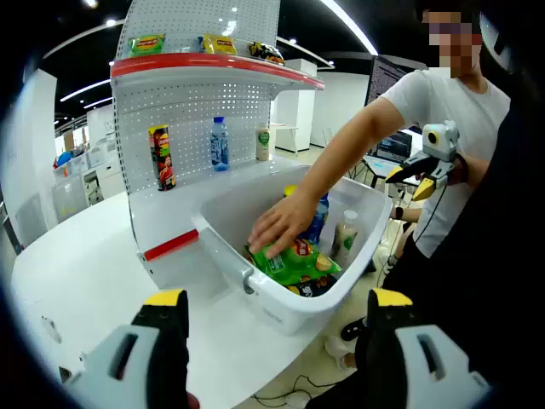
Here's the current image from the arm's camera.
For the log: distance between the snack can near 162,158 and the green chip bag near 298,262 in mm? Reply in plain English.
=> The real-world distance between the snack can near 162,158 and the green chip bag near 298,262 is approximately 477 mm.
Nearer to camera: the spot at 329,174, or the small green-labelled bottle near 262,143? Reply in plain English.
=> Looking at the spot at 329,174 and the small green-labelled bottle near 262,143, what sits nearer the lens is the spot at 329,174.
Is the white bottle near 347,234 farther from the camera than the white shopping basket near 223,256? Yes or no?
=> yes
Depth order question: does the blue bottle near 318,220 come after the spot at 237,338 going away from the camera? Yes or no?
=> yes
